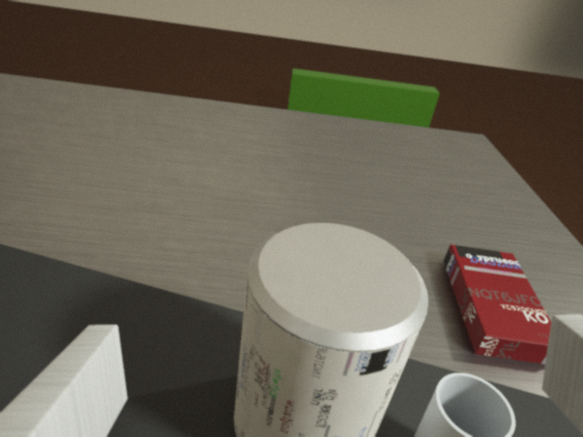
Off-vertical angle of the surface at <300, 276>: 90 degrees
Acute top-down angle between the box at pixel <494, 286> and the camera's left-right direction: 86 degrees
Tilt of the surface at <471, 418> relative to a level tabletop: 89 degrees
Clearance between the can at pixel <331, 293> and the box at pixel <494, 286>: 0.095 metres
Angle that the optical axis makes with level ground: 34 degrees
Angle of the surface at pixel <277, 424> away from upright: 0 degrees
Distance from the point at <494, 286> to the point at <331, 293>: 0.213 metres
